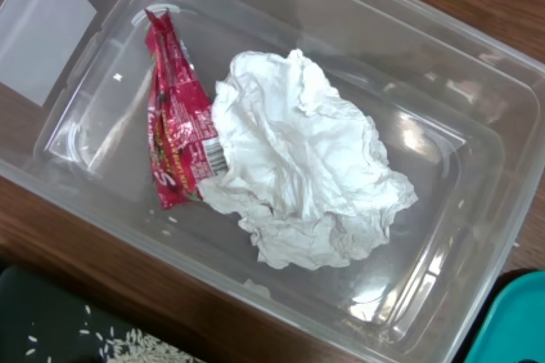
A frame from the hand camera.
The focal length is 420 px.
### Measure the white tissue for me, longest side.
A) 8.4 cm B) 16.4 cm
B) 16.4 cm

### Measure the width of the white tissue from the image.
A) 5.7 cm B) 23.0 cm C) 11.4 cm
C) 11.4 cm

